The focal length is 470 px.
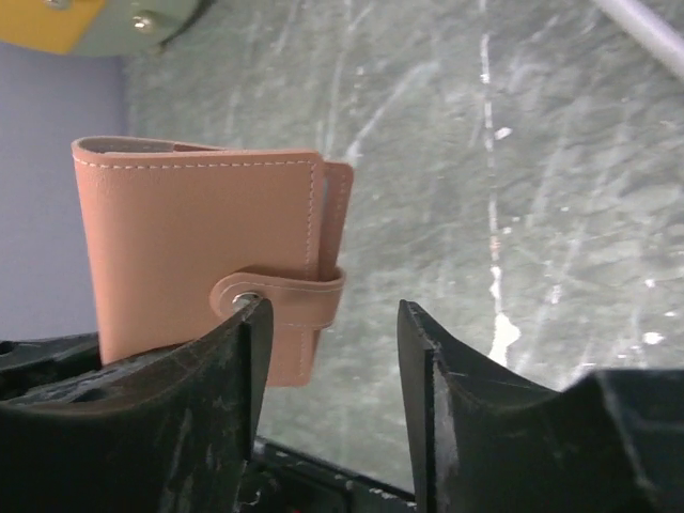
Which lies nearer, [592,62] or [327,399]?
[592,62]

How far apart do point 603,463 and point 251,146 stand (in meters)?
0.444

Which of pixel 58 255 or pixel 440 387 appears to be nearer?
pixel 440 387

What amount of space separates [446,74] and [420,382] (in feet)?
0.852

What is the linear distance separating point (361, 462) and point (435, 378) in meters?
0.332

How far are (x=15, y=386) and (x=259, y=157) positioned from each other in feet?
0.425

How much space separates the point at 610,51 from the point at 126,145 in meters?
0.244

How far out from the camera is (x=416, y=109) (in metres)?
0.323

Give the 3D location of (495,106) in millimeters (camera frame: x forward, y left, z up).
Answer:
(285, -95, 93)

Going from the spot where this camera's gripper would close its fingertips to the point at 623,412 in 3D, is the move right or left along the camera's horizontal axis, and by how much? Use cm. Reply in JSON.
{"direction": "right", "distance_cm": 2.2}

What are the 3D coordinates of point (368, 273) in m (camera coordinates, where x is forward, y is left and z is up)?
(0.363, -0.021, -0.013)

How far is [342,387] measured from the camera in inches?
15.39

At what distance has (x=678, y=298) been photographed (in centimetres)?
22.9

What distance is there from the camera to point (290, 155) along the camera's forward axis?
13.3cm

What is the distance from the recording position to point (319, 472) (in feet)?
1.356

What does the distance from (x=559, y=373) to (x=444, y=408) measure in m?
0.231

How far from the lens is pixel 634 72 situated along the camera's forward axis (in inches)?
9.22

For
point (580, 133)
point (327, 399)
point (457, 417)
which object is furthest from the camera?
point (327, 399)

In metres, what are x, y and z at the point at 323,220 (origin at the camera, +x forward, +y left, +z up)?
(0.152, 0.006, 0.012)

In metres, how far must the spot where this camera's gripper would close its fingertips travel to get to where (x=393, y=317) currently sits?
0.206

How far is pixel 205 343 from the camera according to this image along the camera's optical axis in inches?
4.22

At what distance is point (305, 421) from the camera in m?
0.425

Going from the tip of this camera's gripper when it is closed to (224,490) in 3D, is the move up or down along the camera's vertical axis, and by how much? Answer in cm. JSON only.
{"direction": "down", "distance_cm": 2.9}

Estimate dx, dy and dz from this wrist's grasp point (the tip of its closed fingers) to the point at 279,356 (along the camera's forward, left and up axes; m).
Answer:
(0.030, 0.022, -0.021)

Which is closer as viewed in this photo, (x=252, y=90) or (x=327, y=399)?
(x=327, y=399)

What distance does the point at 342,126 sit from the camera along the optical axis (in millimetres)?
370

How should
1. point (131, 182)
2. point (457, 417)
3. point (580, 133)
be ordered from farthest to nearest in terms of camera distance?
point (580, 133) > point (131, 182) > point (457, 417)
